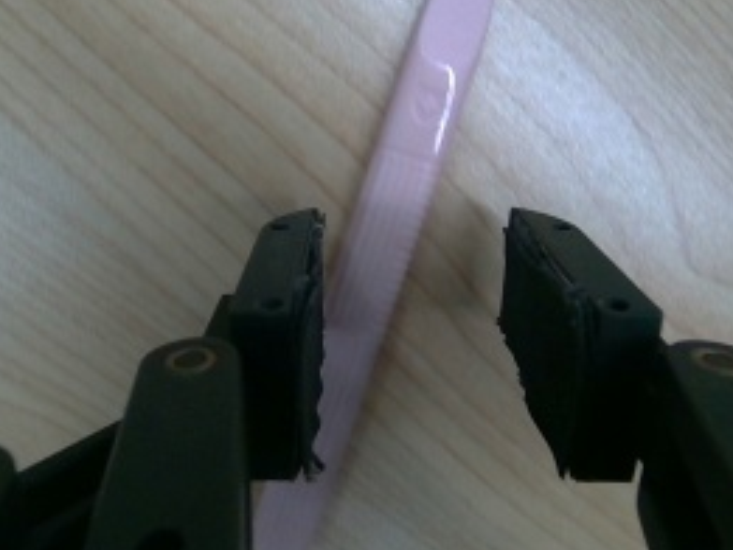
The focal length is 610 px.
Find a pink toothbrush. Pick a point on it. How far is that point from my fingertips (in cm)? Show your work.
Where the fingertips would meet: pixel (409, 259), depth ≈ 11.2 cm
Pink toothbrush: pixel (450, 32), depth ≈ 11.3 cm
Ahead = object depth − fingertip depth = 11.3 − 11.2 = 0.1 cm
Right of the fingertips ≈ 0.8 cm
Down from the fingertips ≈ -4.2 cm
Straight-line distance = √(ahead² + right² + down²) = √(0.1² + 0.8² + (-4.2)²) = 4.3 cm
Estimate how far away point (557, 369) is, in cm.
7.8
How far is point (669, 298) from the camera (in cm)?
12.1
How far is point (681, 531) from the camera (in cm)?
6.5
